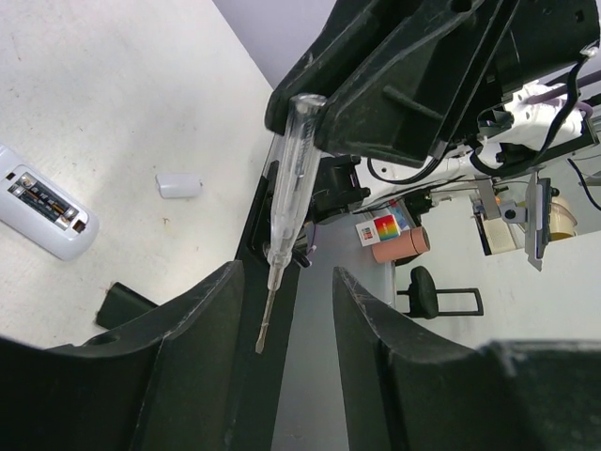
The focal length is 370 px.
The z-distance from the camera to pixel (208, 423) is 9.8 centimeters.
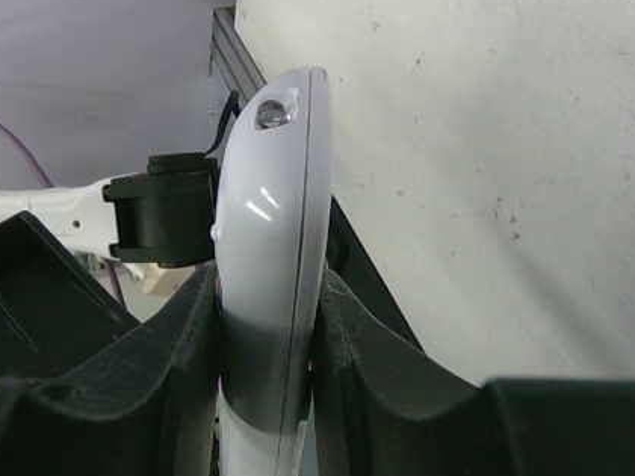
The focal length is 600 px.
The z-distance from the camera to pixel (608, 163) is 22.6 centimeters.
